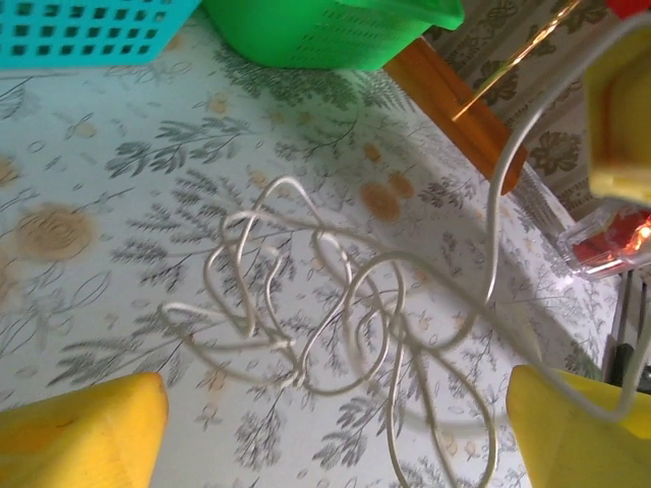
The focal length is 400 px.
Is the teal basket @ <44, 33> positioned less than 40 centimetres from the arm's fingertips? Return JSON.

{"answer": true}

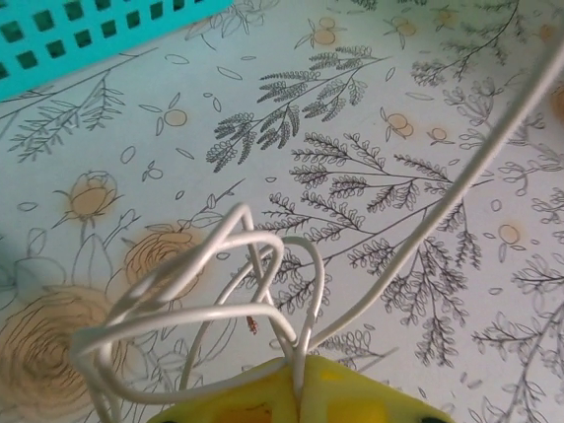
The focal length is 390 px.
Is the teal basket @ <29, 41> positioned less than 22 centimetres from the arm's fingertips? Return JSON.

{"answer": true}

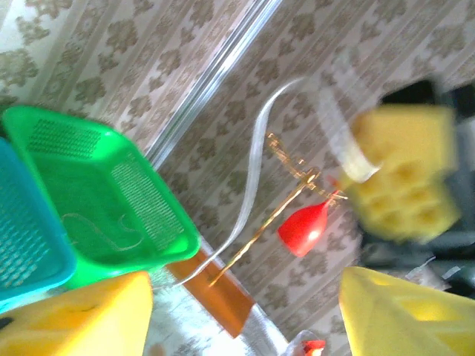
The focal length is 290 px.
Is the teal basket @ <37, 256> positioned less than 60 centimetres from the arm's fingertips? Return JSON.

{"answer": true}

